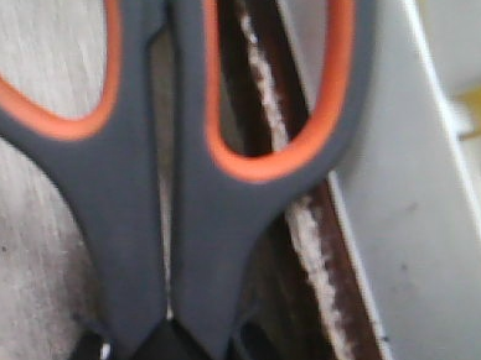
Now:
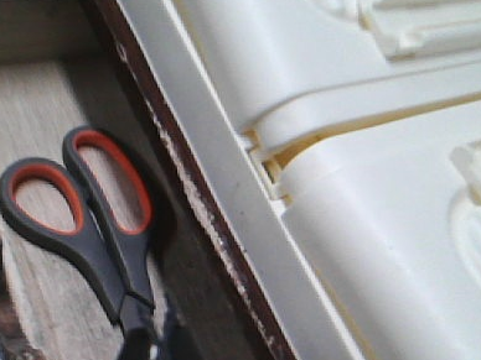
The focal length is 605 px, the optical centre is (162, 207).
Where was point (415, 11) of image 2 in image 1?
out of view
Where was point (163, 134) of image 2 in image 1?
[255, 55]
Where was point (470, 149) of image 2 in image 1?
out of view
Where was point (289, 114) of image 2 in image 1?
out of view
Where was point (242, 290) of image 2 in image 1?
out of view
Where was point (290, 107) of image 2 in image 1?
out of view
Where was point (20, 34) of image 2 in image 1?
out of view
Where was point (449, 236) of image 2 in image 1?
out of view
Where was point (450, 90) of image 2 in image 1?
out of view
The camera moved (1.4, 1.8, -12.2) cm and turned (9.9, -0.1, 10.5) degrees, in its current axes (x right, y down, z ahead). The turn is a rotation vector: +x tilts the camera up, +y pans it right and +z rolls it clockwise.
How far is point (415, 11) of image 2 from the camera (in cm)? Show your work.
Same point in image 1: out of view, so can't triangulate
Depth by eye ≈ 24.0 cm
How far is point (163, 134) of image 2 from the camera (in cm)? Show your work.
Same point in image 1: (255, 55)
Lens distortion: small
With the camera's turn undone = (255, 55) rotated by (-9.9, 0.1, -10.5) degrees = (234, 148)
Shift in x = 234 − 163 = 71 px
Pixels from centre = 234 − 162 = 72 px
Depth = (focal length × move right − pixels from centre × move ahead) / shift = (605 × 1.4 − 72 × (-12.2)) / 71 = (847 − (-878.4)) / 71 = 1725.4 / 71 = 24.3 cm
